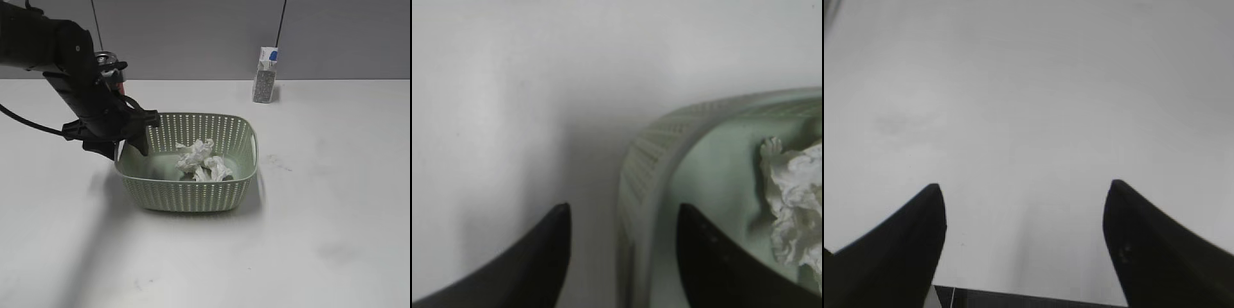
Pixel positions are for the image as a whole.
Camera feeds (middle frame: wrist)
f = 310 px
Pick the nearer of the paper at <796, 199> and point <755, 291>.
Point <755, 291>

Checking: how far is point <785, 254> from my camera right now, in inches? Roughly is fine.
6 in

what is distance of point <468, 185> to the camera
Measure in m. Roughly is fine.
0.16 m

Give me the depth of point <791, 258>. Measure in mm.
160 mm

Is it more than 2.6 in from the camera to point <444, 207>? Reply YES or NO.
YES

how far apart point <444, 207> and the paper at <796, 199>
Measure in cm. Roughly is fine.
18 cm

